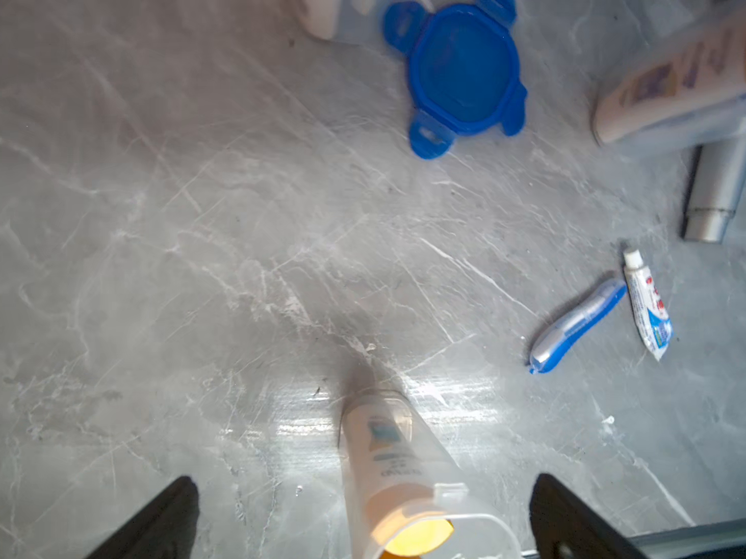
In the wrist camera view, aligning the jaws with the open cup at (416, 503) takes a move of 2.4 cm right and 6.4 cm down.
For the fingertips to be even with the open cup at (416, 503), the arm must advance 4.1 cm.
